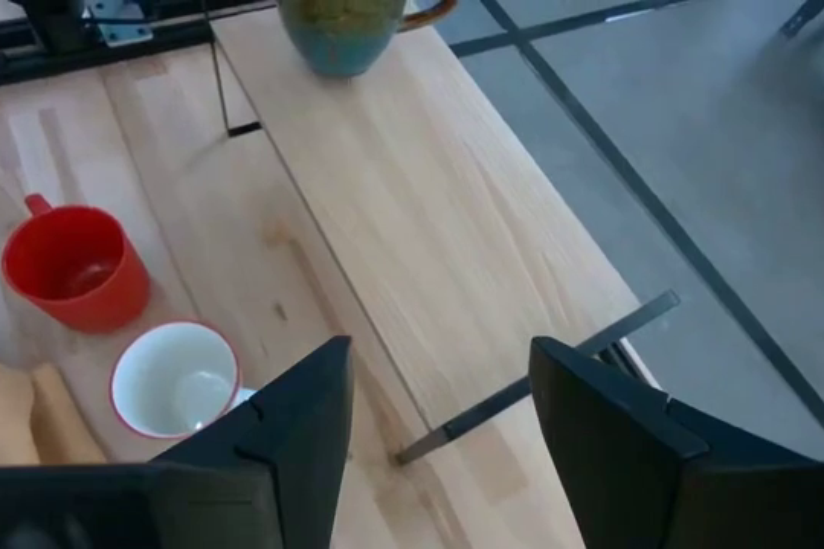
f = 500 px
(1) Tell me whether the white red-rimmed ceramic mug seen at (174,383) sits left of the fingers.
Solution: Yes
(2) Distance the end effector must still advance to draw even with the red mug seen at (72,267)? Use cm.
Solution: About 31cm
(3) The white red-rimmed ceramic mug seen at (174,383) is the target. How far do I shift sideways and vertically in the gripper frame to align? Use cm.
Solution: Left 21cm; down 18cm
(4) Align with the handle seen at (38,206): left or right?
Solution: Left
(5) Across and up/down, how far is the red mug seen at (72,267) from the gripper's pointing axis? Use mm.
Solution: Left 310mm; down 91mm
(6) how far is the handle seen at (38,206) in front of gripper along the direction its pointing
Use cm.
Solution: About 30cm
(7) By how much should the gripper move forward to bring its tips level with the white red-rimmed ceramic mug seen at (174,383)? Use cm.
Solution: About 27cm
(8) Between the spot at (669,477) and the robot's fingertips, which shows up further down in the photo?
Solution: The spot at (669,477)
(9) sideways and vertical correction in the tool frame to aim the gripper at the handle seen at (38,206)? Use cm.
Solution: Left 31cm; down 3cm
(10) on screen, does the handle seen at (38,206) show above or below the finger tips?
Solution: Above
